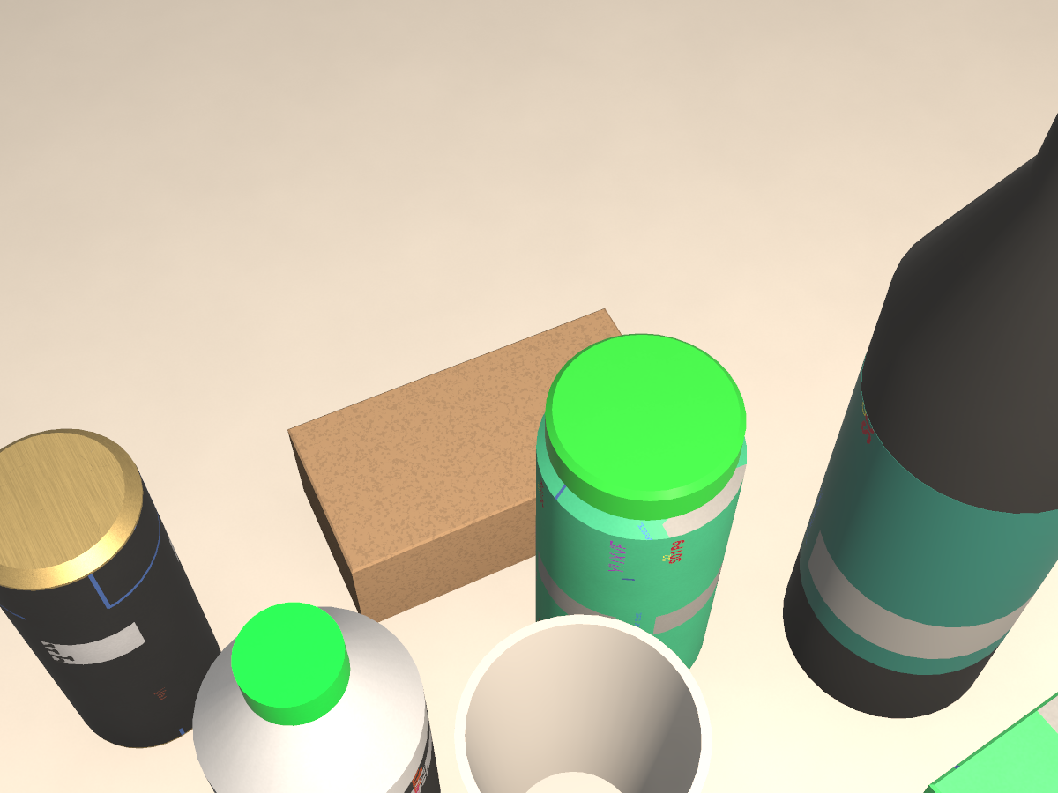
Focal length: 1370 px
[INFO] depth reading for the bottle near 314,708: 36 cm.
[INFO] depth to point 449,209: 63 cm.
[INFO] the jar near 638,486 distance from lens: 38 cm.
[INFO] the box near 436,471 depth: 50 cm.
